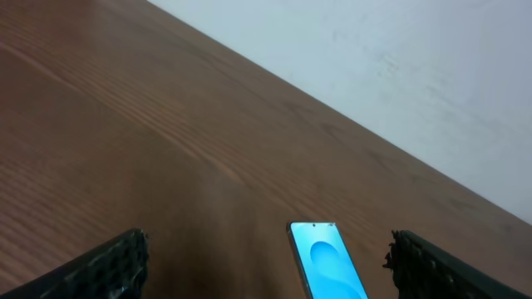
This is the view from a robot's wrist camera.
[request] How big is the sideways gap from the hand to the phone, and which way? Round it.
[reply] 6 centimeters right
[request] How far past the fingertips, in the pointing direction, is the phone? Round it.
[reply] 13 centimeters
